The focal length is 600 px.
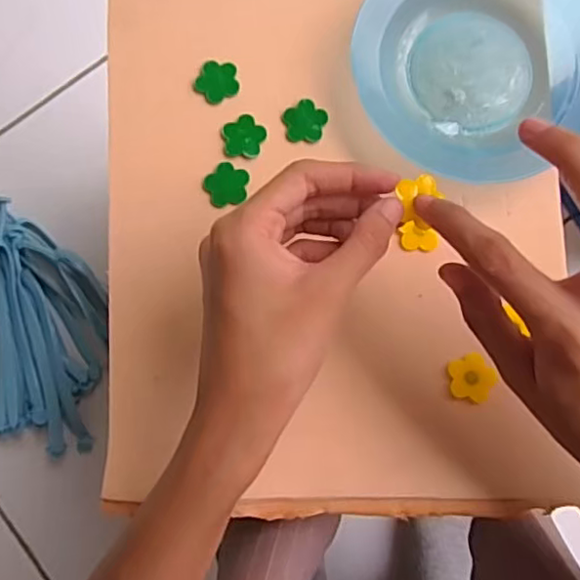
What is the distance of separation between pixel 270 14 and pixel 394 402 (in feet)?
0.710

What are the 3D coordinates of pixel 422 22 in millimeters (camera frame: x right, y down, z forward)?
(72, -145, 313)

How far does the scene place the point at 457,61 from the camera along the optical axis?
31.6 cm

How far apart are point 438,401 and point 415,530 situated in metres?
0.261

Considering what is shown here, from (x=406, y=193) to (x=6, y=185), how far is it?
44.7cm

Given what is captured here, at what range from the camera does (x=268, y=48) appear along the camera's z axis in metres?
0.317

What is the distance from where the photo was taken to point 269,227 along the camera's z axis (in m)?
0.241

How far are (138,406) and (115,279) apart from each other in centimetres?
6.6

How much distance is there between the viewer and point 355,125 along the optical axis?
31.7cm

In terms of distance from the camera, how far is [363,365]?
31.6cm

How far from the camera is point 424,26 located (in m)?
0.314

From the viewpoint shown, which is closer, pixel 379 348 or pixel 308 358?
pixel 308 358

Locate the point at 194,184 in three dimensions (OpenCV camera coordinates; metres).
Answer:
(-0.051, -0.058, 0.322)

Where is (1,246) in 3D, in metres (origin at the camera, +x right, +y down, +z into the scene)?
(-0.251, -0.039, 0.526)

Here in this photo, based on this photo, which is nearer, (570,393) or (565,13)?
(570,393)

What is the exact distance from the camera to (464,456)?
311 millimetres

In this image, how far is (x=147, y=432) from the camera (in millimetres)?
316

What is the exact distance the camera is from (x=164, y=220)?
0.321 m

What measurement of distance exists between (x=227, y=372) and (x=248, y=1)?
20.6 cm

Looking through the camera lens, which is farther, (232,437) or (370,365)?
(370,365)

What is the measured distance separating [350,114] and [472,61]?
2.87 inches
